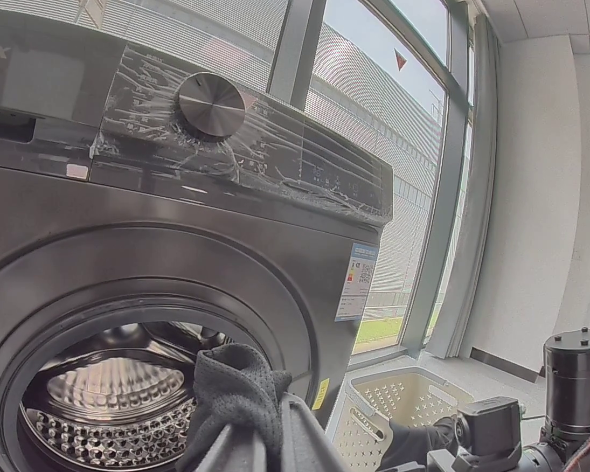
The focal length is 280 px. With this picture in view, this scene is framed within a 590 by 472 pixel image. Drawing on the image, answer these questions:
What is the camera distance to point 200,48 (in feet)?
2.684

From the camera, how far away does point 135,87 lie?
179 millimetres

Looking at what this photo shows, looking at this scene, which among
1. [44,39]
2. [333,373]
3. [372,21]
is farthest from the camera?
[372,21]

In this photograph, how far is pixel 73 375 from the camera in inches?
15.87

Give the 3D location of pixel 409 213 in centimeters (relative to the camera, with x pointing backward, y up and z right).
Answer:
(-172.8, 14.7, 72.4)

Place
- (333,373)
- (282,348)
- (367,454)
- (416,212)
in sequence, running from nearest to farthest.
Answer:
(282,348) < (333,373) < (367,454) < (416,212)

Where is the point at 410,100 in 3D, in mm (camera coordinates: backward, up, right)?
(-1580, 829, 719)

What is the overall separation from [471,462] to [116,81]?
1.158 feet

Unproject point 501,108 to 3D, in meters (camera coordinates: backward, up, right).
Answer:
(-1.901, 1.037, 1.696)

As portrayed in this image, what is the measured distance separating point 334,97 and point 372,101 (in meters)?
0.293

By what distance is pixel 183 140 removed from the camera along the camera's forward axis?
205mm

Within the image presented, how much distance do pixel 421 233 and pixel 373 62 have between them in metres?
1.143

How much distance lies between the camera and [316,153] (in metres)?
0.302

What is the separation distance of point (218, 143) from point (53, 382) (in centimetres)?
55.5

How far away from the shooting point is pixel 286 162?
0.273 meters

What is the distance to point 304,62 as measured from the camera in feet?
2.935

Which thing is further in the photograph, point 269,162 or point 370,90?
point 370,90

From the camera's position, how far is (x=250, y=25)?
922mm

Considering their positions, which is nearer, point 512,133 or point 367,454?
point 367,454

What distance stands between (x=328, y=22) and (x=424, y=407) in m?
1.585

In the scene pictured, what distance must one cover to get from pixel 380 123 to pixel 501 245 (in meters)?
1.382

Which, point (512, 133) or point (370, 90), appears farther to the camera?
point (512, 133)

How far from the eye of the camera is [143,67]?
183mm
